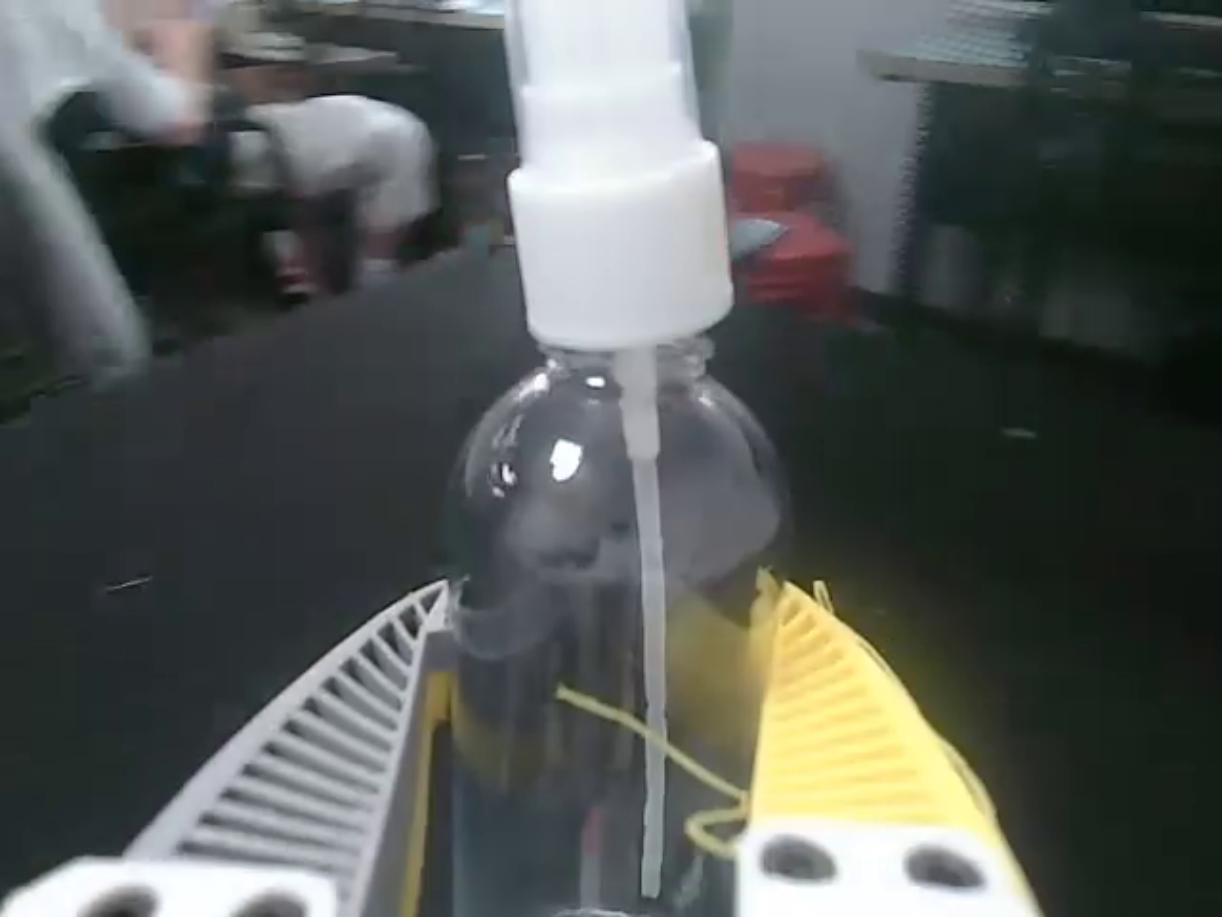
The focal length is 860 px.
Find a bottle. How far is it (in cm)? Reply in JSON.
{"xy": [617, 520], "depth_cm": 9.5}
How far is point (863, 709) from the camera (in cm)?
9.7
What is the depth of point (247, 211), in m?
1.447
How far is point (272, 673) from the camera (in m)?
0.258
